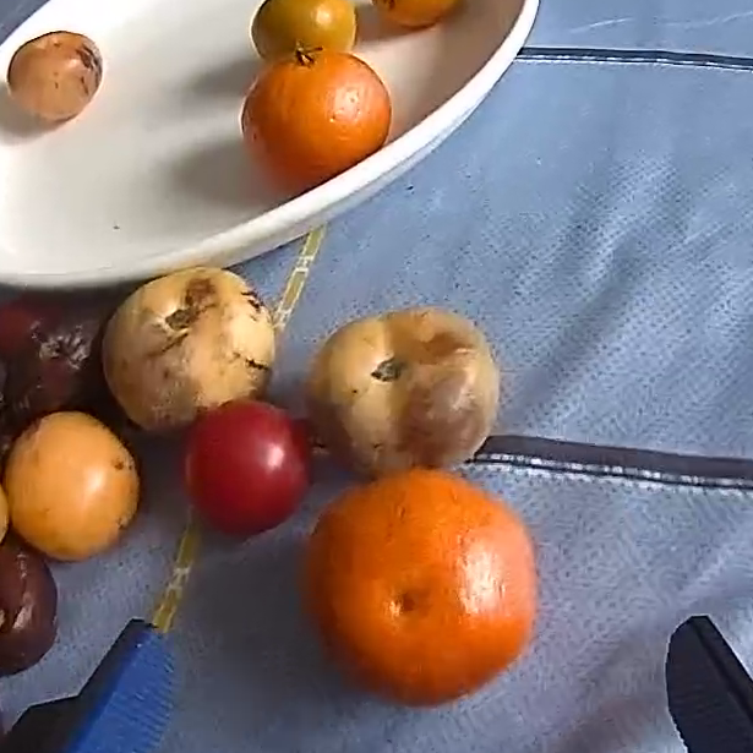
Input: How wide is the smooth orange at pixel (415, 565), for grasping purposes, in centimeters? Round it. Write numbers in words.
Output: four centimetres
Input: What's the spatial distance between the smooth orange at pixel (415, 565) and the round white ceramic plate at pixel (149, 183), in centimeters? Round it. Write numbers in words.
Output: nineteen centimetres
Input: Can you tell how far the smooth orange at pixel (415, 565) is from the camera, in centimeters? Round it. Write numbers in words.
Output: fourteen centimetres
